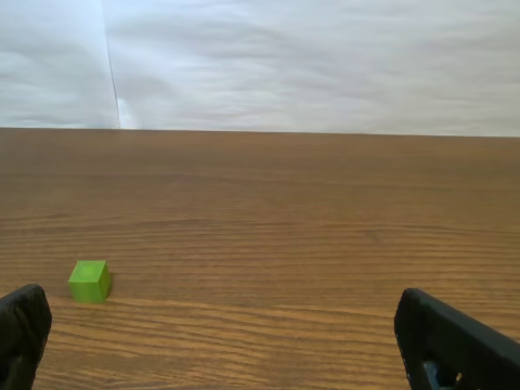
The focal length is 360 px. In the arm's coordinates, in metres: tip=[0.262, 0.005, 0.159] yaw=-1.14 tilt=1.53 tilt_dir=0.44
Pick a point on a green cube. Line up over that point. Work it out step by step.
Green cube: at (90, 280)
Where the gripper would land: below the image
Offset right in the image ≈ -0.118 m
Offset up in the image ≈ 0.155 m
Image right, in the arm's axes = (cos(yaw), sin(yaw)) = (cos(-1.14), sin(-1.14)) = (0.418, -0.909)
Image up, in the arm's axes = (-sin(yaw), cos(yaw)) = (0.909, 0.418)
Move = offset right * image right + offset up * image up = -0.118 * (0.418, -0.909) + 0.155 * (0.909, 0.418) = (0.092, 0.172) m
Target = tip + move = (0.262, 0.005) + (0.092, 0.172) = (0.354, 0.177) m
Length of the move = sqrt(0.092^2 + 0.172^2) = 0.195 m
Lined up before moving (within 0.02 m)? 0.195 >= 0.02, so no
